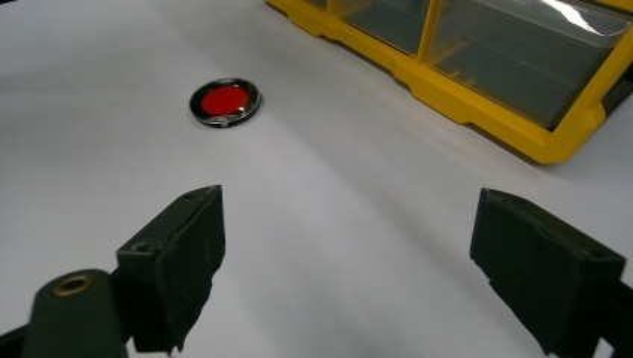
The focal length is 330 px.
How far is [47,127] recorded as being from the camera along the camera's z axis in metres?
0.289

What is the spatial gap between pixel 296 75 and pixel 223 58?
3.42 inches

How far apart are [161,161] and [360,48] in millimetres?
214

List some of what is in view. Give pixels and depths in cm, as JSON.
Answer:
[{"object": "disc", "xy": [224, 102], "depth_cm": 28.8}]

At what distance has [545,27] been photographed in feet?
0.664

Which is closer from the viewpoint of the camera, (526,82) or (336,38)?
(526,82)

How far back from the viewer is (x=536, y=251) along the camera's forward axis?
74 millimetres

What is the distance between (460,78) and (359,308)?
0.200m

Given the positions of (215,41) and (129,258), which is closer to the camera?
(129,258)

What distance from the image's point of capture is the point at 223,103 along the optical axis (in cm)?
28.7

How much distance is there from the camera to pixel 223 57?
34.9cm

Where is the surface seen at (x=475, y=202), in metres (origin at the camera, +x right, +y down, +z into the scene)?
(0.109, 0.016, 0.221)

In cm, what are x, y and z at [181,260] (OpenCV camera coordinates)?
(-3.0, 1.8, 7.1)

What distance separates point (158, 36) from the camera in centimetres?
38.4

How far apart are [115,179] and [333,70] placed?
0.712ft

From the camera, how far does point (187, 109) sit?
296 millimetres

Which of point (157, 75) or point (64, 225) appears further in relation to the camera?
point (157, 75)

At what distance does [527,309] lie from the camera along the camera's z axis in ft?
0.252
